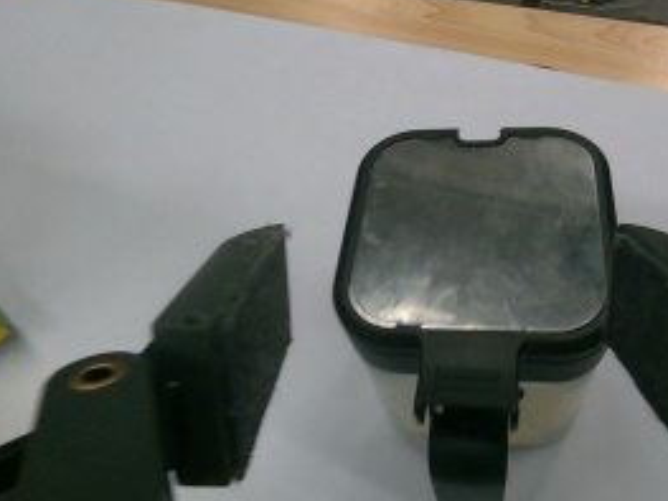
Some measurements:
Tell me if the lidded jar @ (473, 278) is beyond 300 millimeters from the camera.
no
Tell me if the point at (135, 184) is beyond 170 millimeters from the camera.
yes
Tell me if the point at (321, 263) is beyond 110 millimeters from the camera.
yes
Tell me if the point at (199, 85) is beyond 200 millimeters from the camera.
yes
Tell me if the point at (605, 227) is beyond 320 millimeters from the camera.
no
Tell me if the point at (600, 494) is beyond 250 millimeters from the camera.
no
